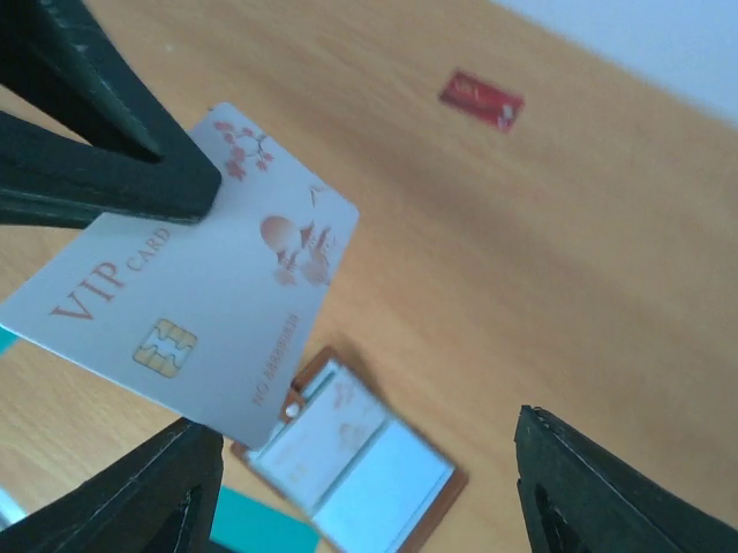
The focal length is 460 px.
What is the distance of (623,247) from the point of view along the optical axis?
0.428 m

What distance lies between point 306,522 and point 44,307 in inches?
12.09

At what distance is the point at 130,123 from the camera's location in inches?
3.95

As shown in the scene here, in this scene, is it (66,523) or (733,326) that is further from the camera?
(733,326)

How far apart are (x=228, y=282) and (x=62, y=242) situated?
1.304ft

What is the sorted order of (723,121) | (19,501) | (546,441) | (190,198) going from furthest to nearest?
1. (723,121)
2. (19,501)
3. (190,198)
4. (546,441)

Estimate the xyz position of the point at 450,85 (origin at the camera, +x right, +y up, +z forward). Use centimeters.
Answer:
(9.4, 20.9, 50.2)

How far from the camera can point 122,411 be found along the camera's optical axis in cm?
36.2

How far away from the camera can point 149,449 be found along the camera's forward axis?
74 mm

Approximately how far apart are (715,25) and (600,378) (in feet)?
1.223

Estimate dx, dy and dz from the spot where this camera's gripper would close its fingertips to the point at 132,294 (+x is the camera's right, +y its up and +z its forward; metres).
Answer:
(-0.050, 0.029, 0.001)

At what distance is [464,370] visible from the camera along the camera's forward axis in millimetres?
380

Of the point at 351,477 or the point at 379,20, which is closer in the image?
the point at 351,477

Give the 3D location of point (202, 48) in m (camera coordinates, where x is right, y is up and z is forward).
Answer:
(-0.188, 0.258, 0.516)

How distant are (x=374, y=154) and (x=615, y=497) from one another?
0.430 m

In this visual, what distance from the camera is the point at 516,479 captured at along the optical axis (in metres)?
0.348

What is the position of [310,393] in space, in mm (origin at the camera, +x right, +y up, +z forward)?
(-41, -89, 335)

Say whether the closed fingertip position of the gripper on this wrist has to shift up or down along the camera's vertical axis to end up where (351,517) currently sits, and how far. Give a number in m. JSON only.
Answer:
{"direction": "down", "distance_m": 0.145}

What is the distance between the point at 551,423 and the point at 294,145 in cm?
42.7

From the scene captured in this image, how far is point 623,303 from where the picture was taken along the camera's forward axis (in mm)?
406

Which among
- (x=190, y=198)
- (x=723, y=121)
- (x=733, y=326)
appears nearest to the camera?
(x=190, y=198)

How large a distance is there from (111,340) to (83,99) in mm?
55

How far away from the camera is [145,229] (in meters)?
0.103

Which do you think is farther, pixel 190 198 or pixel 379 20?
pixel 379 20

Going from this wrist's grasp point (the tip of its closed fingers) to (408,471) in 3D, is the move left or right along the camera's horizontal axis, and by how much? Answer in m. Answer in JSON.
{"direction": "right", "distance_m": 0.032}

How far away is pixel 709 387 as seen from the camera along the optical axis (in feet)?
1.237

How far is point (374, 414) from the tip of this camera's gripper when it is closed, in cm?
26.9
